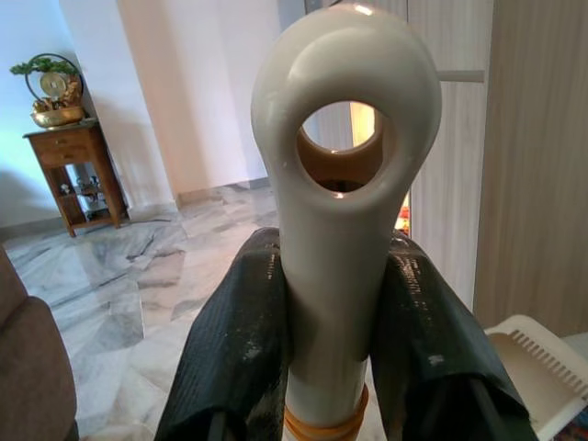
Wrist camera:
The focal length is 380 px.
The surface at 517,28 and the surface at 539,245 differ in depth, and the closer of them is the surface at 517,28.
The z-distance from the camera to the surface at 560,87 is seventy-nine centimetres.
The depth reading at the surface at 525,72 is seventy-seven centimetres.
